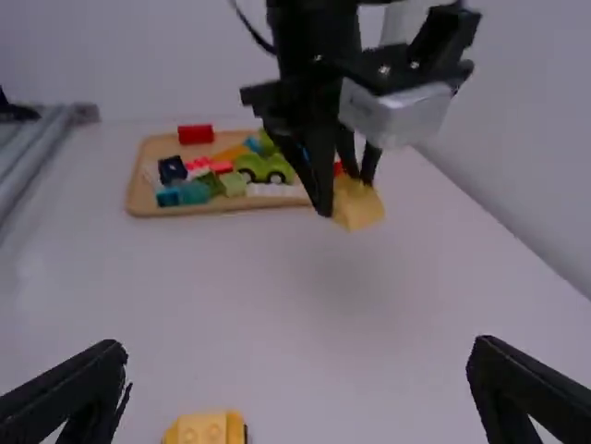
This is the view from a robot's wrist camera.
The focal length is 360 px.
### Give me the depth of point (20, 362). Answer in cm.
I'd say 31.4cm.

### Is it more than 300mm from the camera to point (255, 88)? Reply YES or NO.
NO

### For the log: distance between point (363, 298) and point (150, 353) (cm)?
About 21.9cm.

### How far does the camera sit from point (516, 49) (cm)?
About 50.2cm from the camera.

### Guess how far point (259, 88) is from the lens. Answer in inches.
Point (259, 88) sits about 8.8in away.

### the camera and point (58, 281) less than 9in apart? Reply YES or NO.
NO

